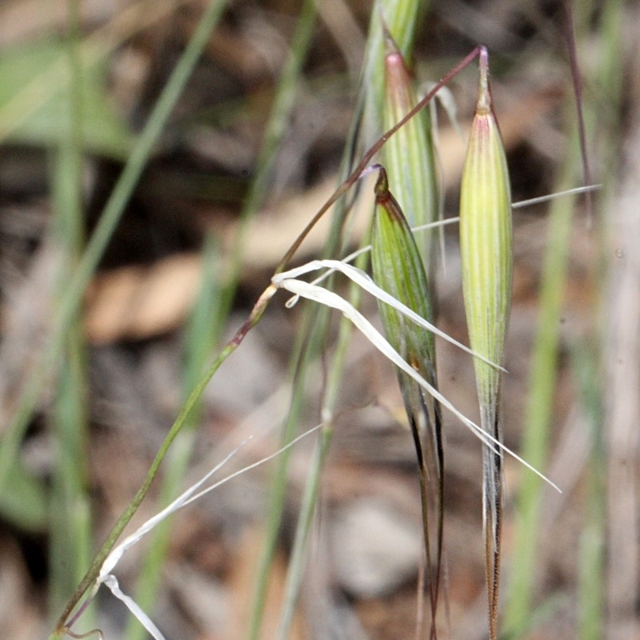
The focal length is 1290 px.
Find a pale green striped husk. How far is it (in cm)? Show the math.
Pixel: (419, 357)
Edges: (381, 168), (432, 629)
Size in the image = √((432 − 381)² + (629 − 168)²) = 464 px
Physical size ≈ 3.7 cm
Depth = focal length × physical size / size in the image = 1290 × 3.7 / 464 = 10.3 cm
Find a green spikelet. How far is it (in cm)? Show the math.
Pixel: (409, 150)
Edges: (387, 33), (428, 273)
Size in the image = √((428 − 387)² + (273 − 33)²) = 243 px
Physical size ≈ 2.1 cm
Depth = focal length × physical size / size in the image = 1290 × 2.1 / 243 = 11.1 cm
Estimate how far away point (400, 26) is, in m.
0.11
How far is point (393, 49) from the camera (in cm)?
10.9
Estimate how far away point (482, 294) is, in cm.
9.9
